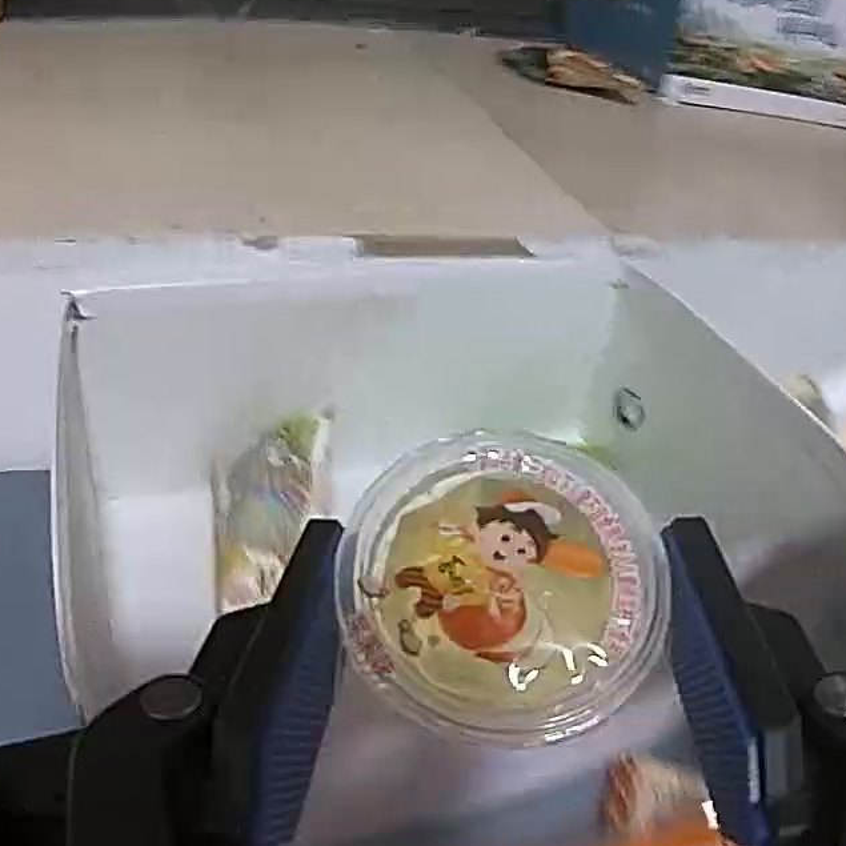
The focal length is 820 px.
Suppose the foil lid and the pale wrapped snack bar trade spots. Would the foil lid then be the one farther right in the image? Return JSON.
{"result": "no"}

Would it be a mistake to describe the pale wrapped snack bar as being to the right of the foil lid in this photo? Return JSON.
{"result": "yes"}

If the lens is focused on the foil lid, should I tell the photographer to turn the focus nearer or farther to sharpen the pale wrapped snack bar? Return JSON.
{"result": "farther"}

